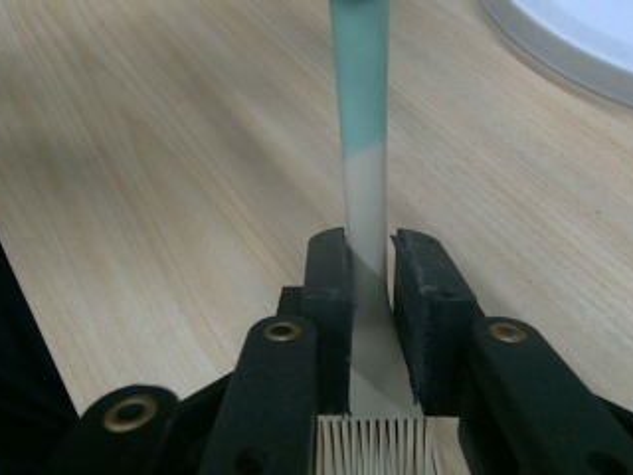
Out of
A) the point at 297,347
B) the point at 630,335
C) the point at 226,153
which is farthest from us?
the point at 226,153

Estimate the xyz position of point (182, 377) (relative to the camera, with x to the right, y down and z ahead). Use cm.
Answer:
(-4.1, 4.3, 13.4)

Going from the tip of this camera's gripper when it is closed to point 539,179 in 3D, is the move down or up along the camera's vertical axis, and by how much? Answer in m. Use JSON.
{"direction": "up", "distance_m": 0.025}

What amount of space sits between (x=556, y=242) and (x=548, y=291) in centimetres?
1.6

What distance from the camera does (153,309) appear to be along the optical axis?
0.145 m

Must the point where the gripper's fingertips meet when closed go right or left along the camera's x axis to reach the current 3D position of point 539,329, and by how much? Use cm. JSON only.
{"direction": "right", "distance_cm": 4.9}

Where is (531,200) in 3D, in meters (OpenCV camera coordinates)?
(0.067, -0.011, 0.132)

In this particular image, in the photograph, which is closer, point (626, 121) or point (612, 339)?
point (612, 339)

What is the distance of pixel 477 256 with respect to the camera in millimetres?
129

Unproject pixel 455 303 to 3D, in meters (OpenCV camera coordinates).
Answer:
(0.022, 0.011, 0.067)

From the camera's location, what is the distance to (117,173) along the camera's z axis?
0.555 ft

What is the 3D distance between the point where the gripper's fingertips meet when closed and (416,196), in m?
0.040

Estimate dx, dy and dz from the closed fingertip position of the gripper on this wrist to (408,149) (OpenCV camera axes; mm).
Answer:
(18, -37, 35)

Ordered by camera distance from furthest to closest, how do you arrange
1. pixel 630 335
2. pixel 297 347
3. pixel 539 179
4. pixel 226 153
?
pixel 226 153, pixel 539 179, pixel 630 335, pixel 297 347

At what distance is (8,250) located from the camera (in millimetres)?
167

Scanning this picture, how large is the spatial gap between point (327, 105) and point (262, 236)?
0.056m

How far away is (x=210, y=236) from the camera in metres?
0.151

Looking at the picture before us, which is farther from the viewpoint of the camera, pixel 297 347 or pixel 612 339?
pixel 612 339

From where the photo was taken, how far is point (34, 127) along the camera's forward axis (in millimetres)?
188

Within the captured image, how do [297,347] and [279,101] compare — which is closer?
[297,347]

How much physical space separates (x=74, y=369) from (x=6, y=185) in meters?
0.087

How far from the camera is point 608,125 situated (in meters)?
0.135

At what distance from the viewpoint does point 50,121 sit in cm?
18.7

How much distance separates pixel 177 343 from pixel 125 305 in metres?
0.024

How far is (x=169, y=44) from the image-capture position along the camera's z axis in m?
0.190

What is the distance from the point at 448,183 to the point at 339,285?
0.262 feet
